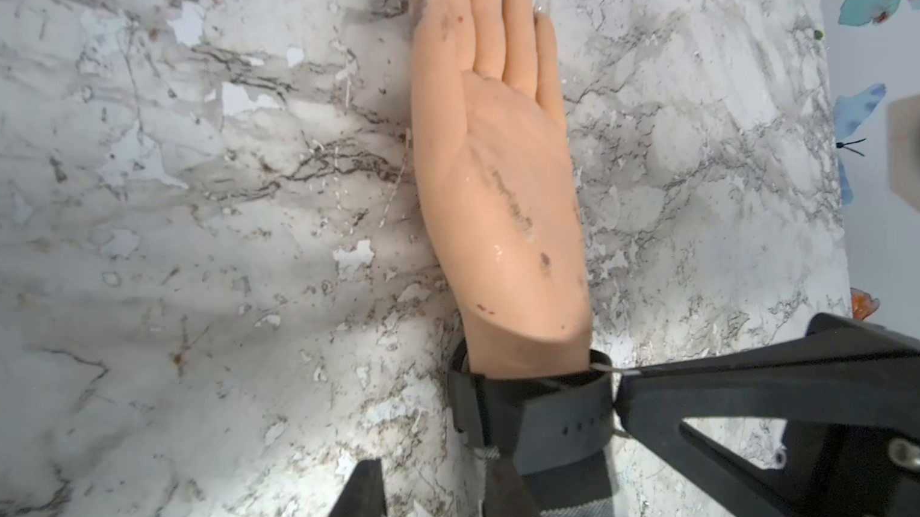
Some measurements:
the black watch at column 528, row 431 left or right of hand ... right
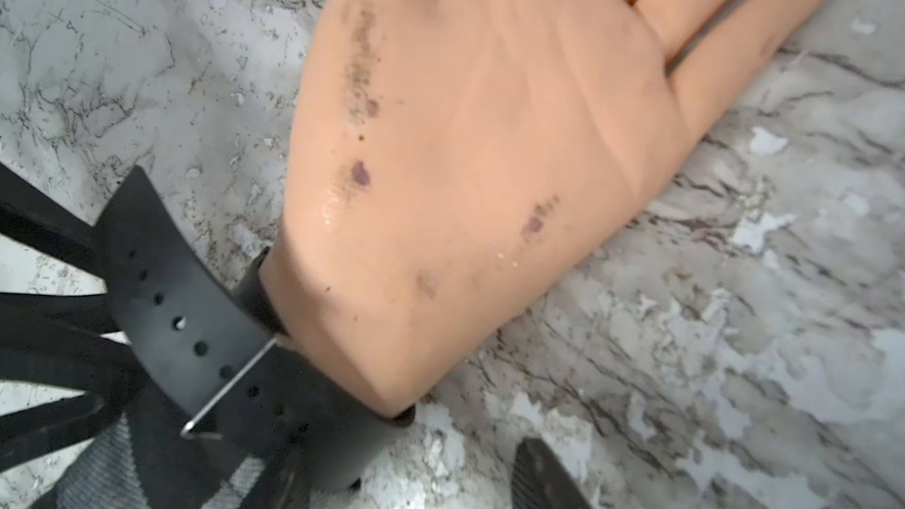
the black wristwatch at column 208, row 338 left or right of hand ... left
